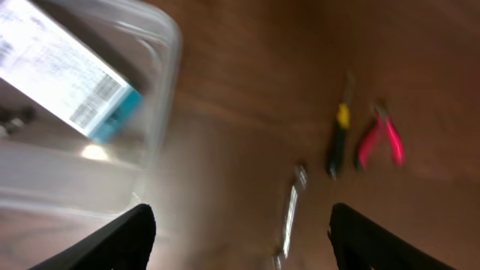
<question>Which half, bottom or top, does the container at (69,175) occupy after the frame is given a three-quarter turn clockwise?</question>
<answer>bottom</answer>
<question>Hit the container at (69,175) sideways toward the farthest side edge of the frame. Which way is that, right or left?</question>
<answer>right</answer>
